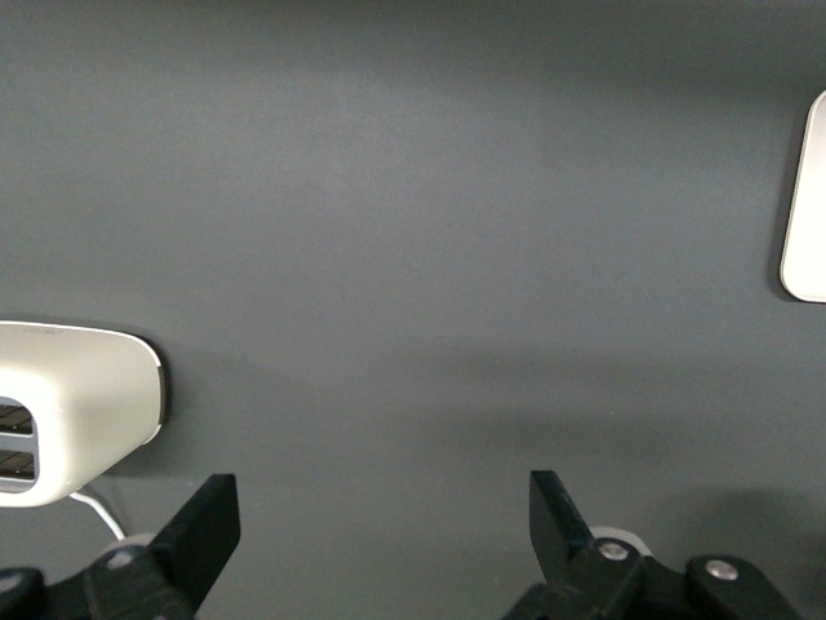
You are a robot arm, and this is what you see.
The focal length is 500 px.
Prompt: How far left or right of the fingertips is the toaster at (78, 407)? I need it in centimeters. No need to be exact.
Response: left: 29 cm

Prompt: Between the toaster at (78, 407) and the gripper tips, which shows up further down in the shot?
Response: the gripper tips

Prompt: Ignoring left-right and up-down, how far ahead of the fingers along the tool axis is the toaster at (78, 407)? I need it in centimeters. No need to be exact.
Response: 27 cm

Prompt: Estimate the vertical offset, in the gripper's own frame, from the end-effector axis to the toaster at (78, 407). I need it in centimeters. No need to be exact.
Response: down: 4 cm

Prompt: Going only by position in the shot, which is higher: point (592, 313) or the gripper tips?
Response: point (592, 313)

